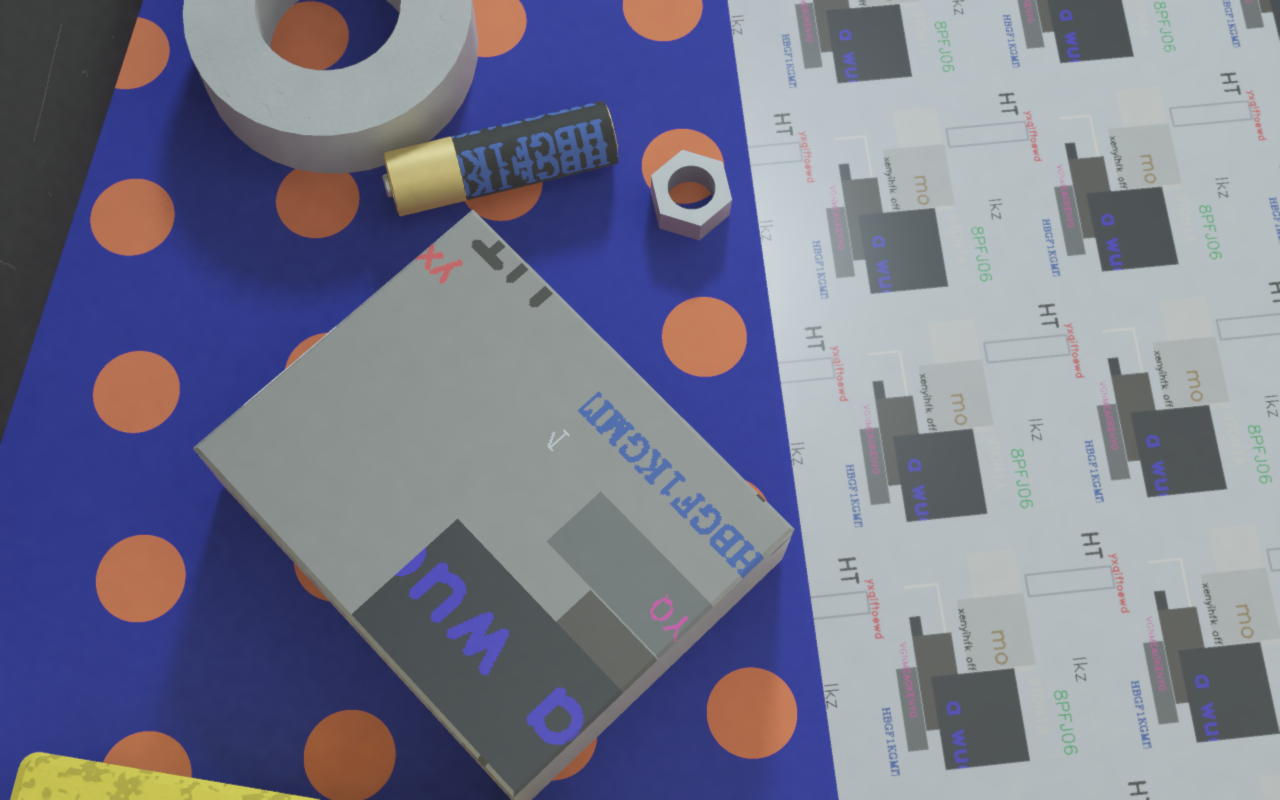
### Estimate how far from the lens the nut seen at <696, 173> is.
Roughly 39.2 centimetres from the viewpoint.

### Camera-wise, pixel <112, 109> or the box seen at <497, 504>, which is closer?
Going with the box seen at <497, 504>.

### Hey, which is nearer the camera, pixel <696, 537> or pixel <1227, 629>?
Pixel <696, 537> is the nearer one.

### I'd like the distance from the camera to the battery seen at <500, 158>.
Roughly 38.3 centimetres.

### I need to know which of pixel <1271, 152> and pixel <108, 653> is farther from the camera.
Pixel <1271, 152> is further away.

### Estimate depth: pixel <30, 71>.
That's 35.5 centimetres.

